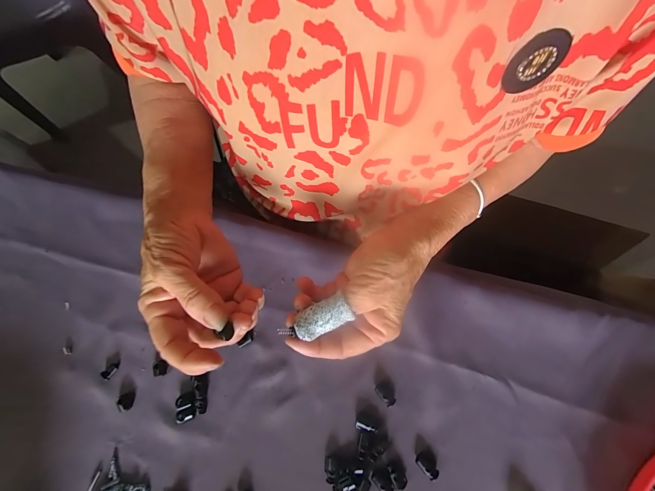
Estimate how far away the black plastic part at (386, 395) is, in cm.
28.9
